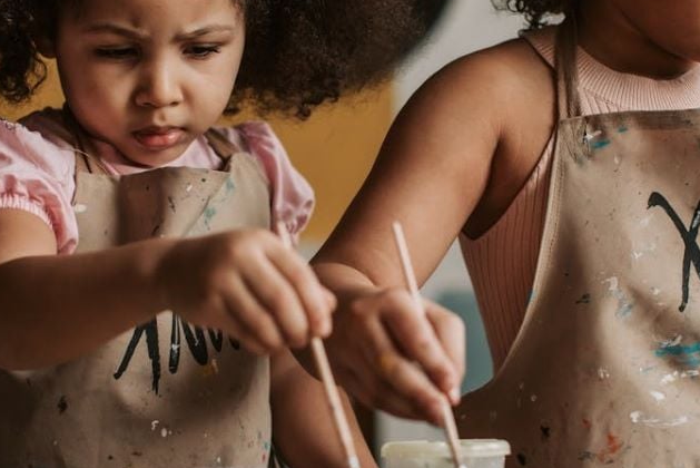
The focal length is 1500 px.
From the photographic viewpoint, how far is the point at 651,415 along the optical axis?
1.34 meters

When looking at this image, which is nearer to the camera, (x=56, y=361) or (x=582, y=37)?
(x=56, y=361)

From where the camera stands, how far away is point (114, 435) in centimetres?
132

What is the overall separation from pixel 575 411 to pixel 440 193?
0.75 feet

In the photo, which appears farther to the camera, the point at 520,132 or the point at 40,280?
the point at 520,132

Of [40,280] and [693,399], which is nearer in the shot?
[40,280]

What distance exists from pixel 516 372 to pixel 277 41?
0.43 metres

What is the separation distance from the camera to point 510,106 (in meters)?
1.40

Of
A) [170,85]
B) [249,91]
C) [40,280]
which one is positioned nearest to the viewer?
[40,280]

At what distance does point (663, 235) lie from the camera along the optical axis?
1377 mm

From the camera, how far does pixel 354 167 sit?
3.46m

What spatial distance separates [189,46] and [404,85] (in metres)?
2.08

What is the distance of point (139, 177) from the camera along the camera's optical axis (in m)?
1.38

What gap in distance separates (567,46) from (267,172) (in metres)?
0.32

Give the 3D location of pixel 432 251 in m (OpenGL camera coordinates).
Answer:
(0.07, -0.02, -1.36)

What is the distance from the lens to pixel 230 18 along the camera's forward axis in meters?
1.37

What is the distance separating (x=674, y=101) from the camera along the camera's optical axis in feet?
4.75

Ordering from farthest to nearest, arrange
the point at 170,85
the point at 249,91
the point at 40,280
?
the point at 249,91, the point at 170,85, the point at 40,280

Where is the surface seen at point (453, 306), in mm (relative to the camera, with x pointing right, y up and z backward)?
(228, -160, -3307)

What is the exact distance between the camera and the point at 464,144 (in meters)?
1.37

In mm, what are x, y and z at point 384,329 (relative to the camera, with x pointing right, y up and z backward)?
(23, -64, -1015)

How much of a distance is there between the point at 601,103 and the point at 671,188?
0.11 m

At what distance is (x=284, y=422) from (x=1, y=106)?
558mm
